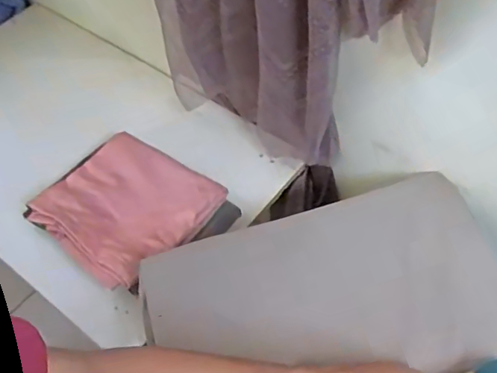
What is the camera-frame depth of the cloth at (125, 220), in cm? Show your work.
Edges: (171, 157), (77, 263)
Real size across the view ~ 24.5 cm
Size in pixels = sqrt((171 - 77)**2 + (263 - 157)**2) = 142 px
Focal length ~ 510 px
Depth = focal length * real size / size in pixels = 510 * 24.5 / 142 = 88.0 cm
